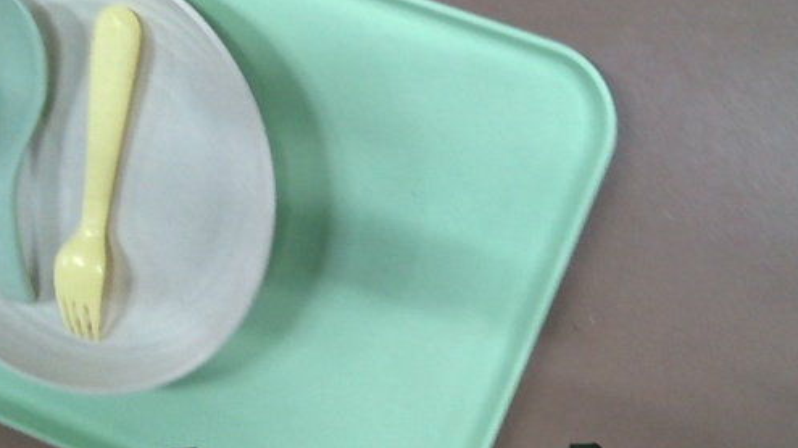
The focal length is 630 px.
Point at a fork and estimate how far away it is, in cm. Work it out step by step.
Location: (81, 261)
Edges: (72, 332), (120, 5)
Span in the image = √((120 - 72)² + (332 - 5)²) = 331 px
Real span ≈ 15.9 cm
Depth = focal length × real span / span in the image = 630 × 15.9 / 331 = 30.3 cm
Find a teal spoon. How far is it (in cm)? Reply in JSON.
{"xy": [7, 45], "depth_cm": 26.5}
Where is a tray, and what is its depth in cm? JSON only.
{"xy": [440, 134], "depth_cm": 26.2}
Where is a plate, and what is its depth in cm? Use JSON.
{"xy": [192, 215], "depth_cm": 28.9}
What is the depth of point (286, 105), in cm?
27.2
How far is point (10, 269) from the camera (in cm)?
29.4
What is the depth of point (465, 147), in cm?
26.2
